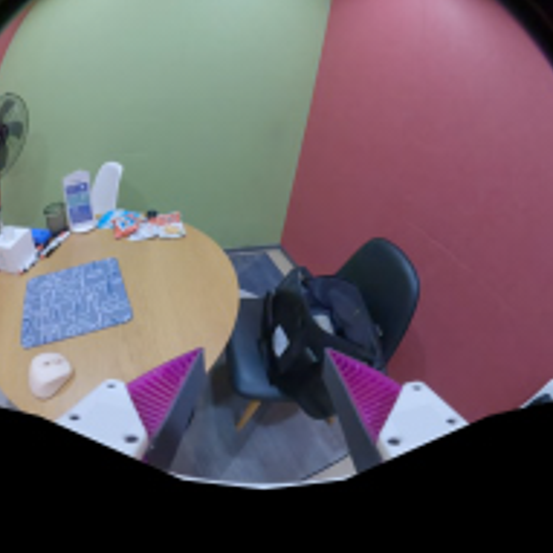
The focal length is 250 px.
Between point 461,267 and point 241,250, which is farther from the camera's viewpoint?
point 241,250

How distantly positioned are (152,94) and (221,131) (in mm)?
522

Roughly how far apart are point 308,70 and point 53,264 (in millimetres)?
1818

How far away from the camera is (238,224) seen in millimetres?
1885

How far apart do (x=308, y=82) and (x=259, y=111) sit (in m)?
0.436

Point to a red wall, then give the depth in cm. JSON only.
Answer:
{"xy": [447, 111], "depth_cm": 73.7}

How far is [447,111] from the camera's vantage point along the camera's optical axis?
2.417 feet

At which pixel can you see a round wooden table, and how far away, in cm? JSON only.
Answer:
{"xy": [186, 299], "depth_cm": 55.4}

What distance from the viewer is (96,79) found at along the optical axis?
77.6cm

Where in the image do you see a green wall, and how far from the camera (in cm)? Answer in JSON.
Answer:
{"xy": [172, 68], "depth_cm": 96.9}

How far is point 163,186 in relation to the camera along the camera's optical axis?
144.0 cm

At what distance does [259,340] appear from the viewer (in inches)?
33.66

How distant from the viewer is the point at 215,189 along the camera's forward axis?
1.623 metres

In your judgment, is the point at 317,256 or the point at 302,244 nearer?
the point at 317,256

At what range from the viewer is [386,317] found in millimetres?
763

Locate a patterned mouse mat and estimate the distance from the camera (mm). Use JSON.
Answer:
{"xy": [76, 302], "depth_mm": 445}

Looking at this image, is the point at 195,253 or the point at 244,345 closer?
the point at 195,253

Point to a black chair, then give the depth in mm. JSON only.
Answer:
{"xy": [392, 279], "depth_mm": 773}

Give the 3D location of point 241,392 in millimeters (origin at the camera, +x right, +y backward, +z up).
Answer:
(-102, -719, -358)

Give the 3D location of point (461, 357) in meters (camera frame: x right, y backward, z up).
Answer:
(0.895, -0.918, -0.406)

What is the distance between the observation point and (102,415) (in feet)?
0.225

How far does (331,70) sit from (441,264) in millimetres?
1378
